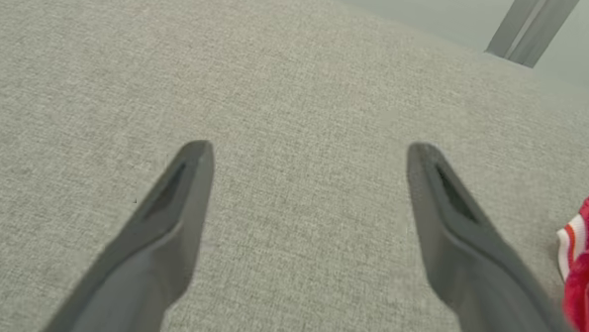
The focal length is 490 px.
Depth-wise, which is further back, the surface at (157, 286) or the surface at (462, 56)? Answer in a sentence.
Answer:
That would be the surface at (462, 56).
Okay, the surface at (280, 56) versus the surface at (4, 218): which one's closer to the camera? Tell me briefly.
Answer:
the surface at (4, 218)
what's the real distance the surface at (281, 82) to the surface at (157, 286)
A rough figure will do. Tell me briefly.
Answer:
Approximately 23 cm.
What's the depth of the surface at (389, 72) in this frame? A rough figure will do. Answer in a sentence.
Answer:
The camera is 34 cm from the surface at (389, 72).
